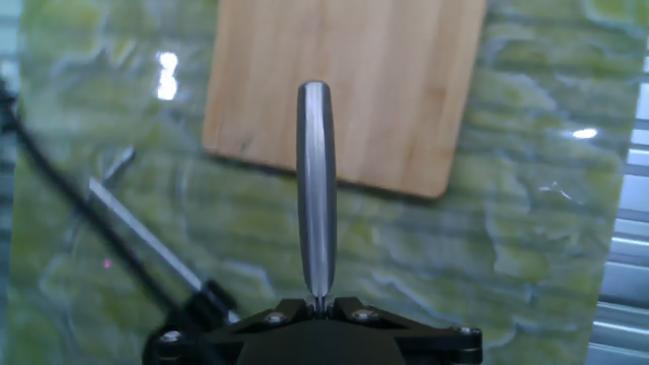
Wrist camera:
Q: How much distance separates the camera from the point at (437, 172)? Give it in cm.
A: 41.3
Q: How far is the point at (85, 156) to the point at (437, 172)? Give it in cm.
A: 36.0
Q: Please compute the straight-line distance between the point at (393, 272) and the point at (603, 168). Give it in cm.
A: 20.9
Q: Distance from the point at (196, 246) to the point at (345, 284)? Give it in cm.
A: 15.8
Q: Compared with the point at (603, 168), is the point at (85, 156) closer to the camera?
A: no
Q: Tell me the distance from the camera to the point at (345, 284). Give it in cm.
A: 45.2
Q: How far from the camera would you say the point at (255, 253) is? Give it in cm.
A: 46.4
